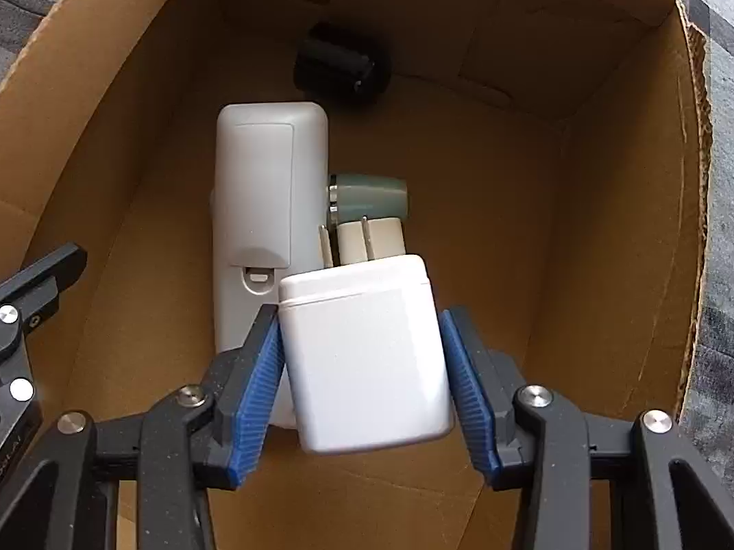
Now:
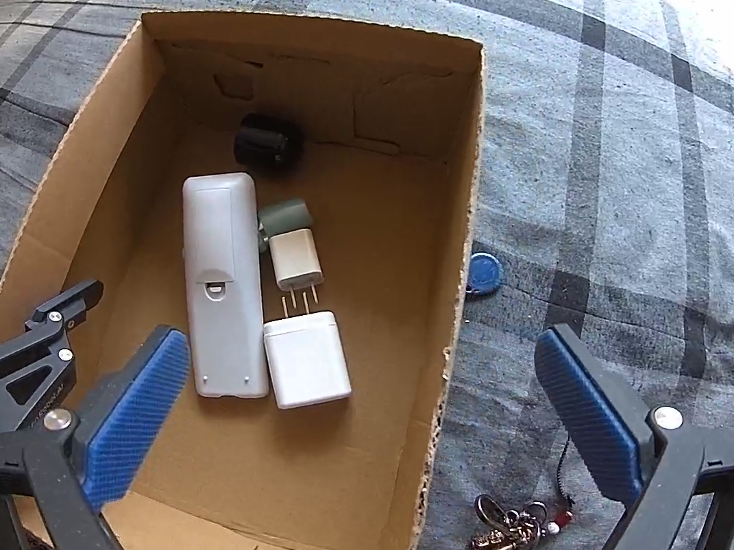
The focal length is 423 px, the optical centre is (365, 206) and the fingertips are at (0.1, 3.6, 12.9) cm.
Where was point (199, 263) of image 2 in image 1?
[237, 235]
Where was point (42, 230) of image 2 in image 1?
out of view
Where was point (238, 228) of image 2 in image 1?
[299, 186]
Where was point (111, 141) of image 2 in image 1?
[116, 37]
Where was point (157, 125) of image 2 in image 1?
[184, 26]
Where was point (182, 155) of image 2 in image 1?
[214, 73]
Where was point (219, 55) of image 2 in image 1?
out of view
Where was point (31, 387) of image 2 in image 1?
out of view
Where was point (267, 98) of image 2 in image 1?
[346, 7]
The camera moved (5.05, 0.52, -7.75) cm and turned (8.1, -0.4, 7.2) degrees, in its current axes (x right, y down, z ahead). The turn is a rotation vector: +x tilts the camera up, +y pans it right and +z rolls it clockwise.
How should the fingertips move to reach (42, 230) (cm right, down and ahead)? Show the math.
In image 1: out of view, so can't triangulate
Depth by eye ≈ 17.3 cm
Right of the camera ≈ -16.9 cm
Down from the camera ≈ 1.3 cm
From the fingertips = (right, down, depth) − fingertips = (-16.9, 1.3, 17.3) − (0.1, 3.6, 12.9) = (-17.0, -2.3, 4.4) cm
Would the fingertips close on that exact spot? no
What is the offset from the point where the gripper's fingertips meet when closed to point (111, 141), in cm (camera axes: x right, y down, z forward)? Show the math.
In image 1: (116, 37)
Lens distortion: too large to triangulate
Depth by eye ≈ 21.7 cm
Right of the camera ≈ -15.1 cm
Down from the camera ≈ -3.9 cm
From the fingertips = (right, down, depth) − fingertips = (-15.1, -3.9, 21.7) − (0.1, 3.6, 12.9) = (-15.2, -7.5, 8.8) cm
Would the fingertips close on that exact spot? no
